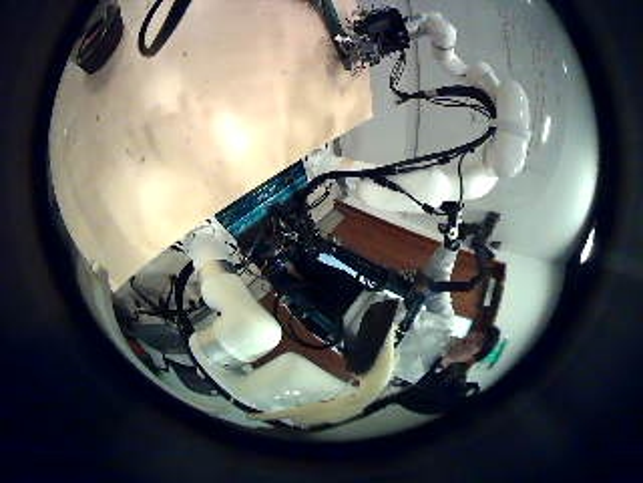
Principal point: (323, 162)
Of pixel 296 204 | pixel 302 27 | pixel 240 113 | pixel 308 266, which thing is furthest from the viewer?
pixel 308 266

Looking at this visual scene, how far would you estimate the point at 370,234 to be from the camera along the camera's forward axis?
1.505 meters

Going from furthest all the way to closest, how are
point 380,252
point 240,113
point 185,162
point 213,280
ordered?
point 380,252 > point 240,113 > point 185,162 > point 213,280

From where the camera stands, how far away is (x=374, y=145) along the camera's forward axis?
1.338 meters

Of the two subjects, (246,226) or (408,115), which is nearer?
(246,226)

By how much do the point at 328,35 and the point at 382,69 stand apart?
2.384 ft

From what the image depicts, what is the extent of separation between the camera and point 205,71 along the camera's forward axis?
223 millimetres

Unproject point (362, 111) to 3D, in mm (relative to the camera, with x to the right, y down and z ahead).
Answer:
(179, -239, 669)

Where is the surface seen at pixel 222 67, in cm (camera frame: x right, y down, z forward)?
(-21.2, -20.0, 24.5)

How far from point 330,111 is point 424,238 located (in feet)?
5.069

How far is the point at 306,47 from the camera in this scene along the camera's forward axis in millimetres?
379

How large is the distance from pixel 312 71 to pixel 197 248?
0.563 meters

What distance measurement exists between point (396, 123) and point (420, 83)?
0.358 meters

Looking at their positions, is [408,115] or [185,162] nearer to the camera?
[185,162]

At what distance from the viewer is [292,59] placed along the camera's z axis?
36.0 centimetres

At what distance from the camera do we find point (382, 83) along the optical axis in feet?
3.342

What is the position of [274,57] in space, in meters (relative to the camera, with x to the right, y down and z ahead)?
(-0.124, -0.266, 0.322)

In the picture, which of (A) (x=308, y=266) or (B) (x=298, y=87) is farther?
(A) (x=308, y=266)

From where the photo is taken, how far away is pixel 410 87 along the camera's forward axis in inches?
35.32

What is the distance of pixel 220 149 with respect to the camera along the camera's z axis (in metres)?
0.287

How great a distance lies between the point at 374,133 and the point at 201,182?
1273 mm

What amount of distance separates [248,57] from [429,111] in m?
1.091

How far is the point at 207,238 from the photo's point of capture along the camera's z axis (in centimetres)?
29.6
